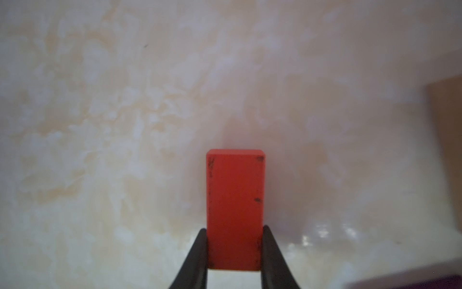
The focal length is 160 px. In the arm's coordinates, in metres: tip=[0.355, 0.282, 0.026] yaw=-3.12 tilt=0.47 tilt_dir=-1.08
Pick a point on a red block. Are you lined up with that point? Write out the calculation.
Red block: pixel (234, 200)
Going straight down, the gripper lands at: (230, 237)
Gap right in the picture ≈ 0.006 m
Gap up in the picture ≈ 0.027 m
Picture right, in the arm's axes = (cos(yaw), sin(yaw)) = (cos(-3.12), sin(-3.12)) = (-1.000, -0.022)
Picture up, in the arm's axes = (-sin(yaw), cos(yaw)) = (0.022, -1.000)
Move = gap right · picture right + gap up · picture up = 0.006 · (-1.000, -0.022) + 0.027 · (0.022, -1.000) = (-0.005, -0.027) m
Target = tip + move = (0.355, 0.282) + (-0.005, -0.027) = (0.350, 0.255) m
Distance to move = √((-0.005)² + (-0.027)²) = 0.027 m
Lined up (within 0.02 m)? 0.027 ≥ 0.02, so no
